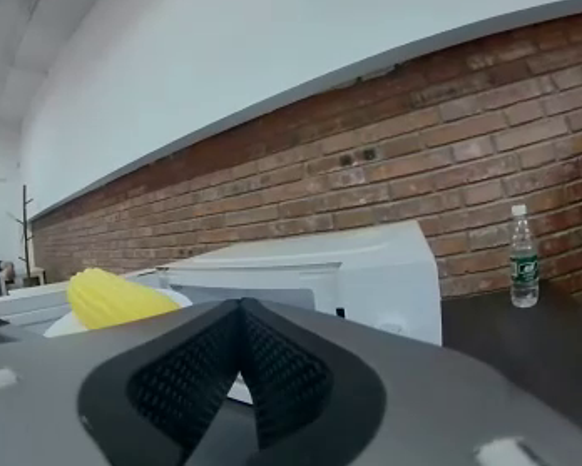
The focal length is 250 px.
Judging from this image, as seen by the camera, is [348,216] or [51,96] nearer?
[348,216]

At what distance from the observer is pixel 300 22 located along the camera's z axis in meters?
0.591

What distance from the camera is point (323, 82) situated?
64.1 cm

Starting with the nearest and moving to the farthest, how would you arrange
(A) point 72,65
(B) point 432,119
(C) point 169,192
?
(B) point 432,119, (C) point 169,192, (A) point 72,65

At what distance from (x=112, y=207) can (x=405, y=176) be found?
158.5cm

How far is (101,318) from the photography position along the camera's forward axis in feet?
0.584

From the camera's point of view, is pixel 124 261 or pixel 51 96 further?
pixel 51 96

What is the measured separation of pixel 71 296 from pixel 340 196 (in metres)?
0.703

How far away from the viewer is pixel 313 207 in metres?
0.811

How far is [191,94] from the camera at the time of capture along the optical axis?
0.800 meters

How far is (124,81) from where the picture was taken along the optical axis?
3.231 feet

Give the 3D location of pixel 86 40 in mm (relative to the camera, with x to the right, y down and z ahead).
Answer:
(-1586, -1456, 1202)

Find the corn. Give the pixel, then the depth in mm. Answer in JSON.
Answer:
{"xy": [112, 294], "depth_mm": 185}

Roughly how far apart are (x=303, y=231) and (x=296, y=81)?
467 mm

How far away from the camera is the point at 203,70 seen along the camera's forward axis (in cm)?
76.2

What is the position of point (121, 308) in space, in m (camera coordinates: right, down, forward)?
(-0.135, 0.068, 0.181)

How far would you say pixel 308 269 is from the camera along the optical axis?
31.2 centimetres

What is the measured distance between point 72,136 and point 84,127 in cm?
24.0
